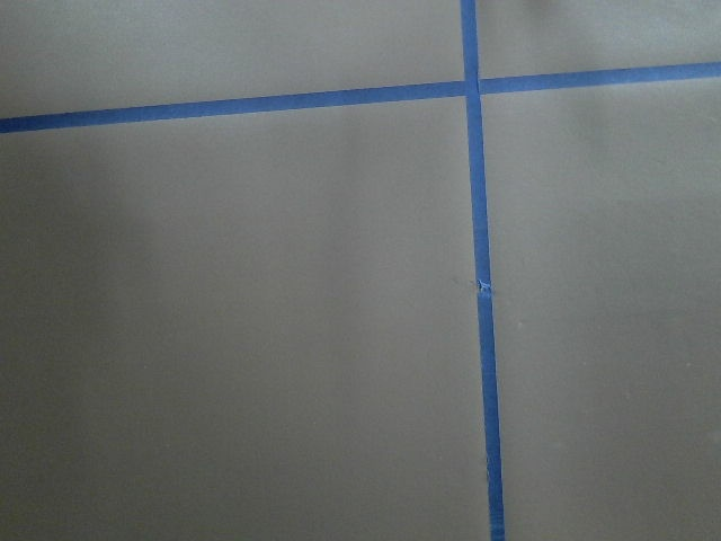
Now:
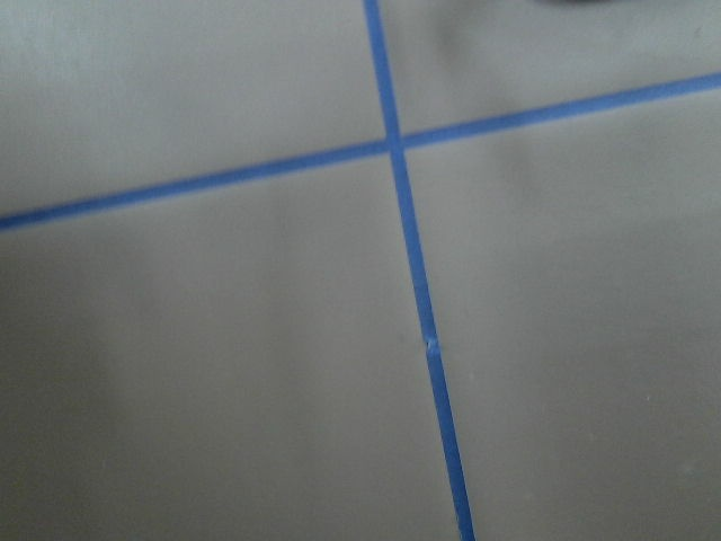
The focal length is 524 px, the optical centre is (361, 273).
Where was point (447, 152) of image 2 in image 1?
[523, 101]
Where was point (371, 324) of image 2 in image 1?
[427, 261]
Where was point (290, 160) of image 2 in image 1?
[366, 90]
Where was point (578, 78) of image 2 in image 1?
[660, 43]
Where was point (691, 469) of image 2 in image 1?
[718, 437]
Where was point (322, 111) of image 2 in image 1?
[405, 44]
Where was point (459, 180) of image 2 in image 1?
[531, 130]
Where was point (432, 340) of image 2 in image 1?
[485, 284]
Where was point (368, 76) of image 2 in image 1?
[455, 15]
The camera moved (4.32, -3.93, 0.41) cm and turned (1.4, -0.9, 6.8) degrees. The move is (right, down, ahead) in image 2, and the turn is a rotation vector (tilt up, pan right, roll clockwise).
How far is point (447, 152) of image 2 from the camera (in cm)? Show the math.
In image 1: (523, 101)
Lens distortion: small
Without the rotation = (523, 101) rotated by (-1.4, 0.9, -6.8) degrees = (510, 96)
Shift in x = 510 − 447 = 63 px
Pixels from centre = 510 − 361 = 149 px
Depth = (focal length × move right − pixels from centre × move ahead) ÷ shift = (524 × 4.32 − 149 × 0.41) ÷ 63 = (2263.68 − 61.09) ÷ 63 = 2202.59 ÷ 63 = 35.0 cm
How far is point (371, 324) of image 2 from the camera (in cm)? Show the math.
In image 1: (427, 261)
Lens distortion: small
Without the rotation = (427, 261) rotated by (-1.4, 0.9, -6.8) degrees = (434, 266)
Shift in x = 434 − 371 = 63 px
Pixels from centre = 434 − 361 = 73 px
Depth = (focal length × move right − pixels from centre × move ahead) ÷ shift = (524 × 4.32 − 73 × 0.41) ÷ 63 = (2263.68 − 29.93) ÷ 63 = 2233.75 ÷ 63 = 35.5 cm
